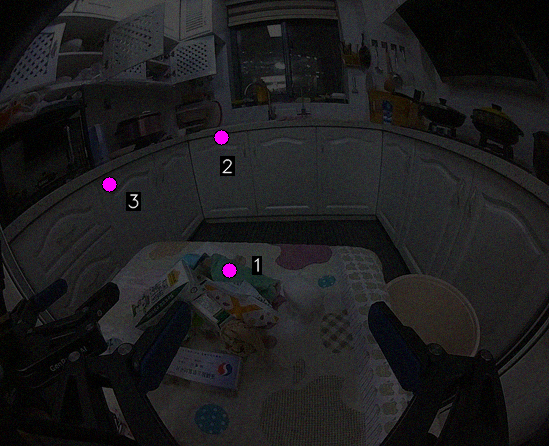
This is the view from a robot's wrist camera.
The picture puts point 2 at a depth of 51.4in.
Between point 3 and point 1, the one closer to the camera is point 1.
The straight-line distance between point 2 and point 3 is 34.1in.
